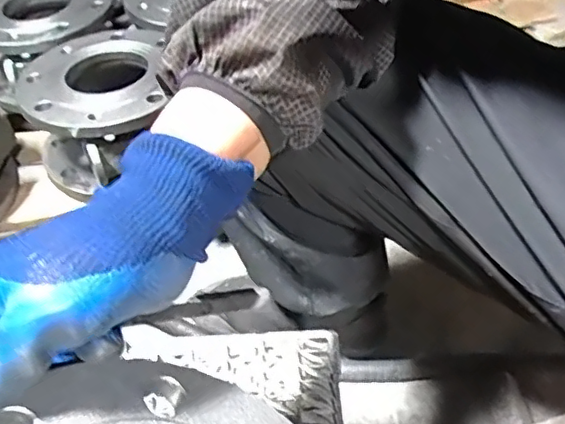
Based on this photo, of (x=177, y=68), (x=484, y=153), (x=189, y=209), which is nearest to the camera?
(x=189, y=209)

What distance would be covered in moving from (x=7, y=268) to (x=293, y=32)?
0.512 ft

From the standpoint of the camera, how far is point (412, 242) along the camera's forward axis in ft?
1.383

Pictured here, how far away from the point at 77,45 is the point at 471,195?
563mm

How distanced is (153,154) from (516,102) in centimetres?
21.1

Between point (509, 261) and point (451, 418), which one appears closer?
point (509, 261)

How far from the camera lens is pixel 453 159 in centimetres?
35.5

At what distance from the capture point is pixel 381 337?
702 millimetres

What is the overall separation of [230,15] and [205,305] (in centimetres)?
15.9

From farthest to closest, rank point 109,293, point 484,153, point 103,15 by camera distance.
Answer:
point 103,15 > point 484,153 > point 109,293

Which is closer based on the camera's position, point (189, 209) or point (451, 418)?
point (189, 209)

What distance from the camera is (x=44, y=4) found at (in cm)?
84.5

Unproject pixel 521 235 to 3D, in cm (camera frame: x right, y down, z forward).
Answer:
(13.7, 1.4, 35.0)

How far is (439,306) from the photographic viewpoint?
75.3 cm

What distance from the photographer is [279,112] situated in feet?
0.927

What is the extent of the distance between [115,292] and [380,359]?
0.504 metres

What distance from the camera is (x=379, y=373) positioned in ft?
2.217

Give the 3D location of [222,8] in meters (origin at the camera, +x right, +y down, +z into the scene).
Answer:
(-0.027, -0.092, 0.268)

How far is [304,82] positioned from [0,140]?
1.791ft

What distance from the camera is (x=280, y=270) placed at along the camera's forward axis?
22.61 inches

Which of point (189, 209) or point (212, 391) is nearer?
point (189, 209)

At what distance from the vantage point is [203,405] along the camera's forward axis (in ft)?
0.935

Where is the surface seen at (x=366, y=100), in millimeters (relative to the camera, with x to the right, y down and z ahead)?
(50, -67, 357)
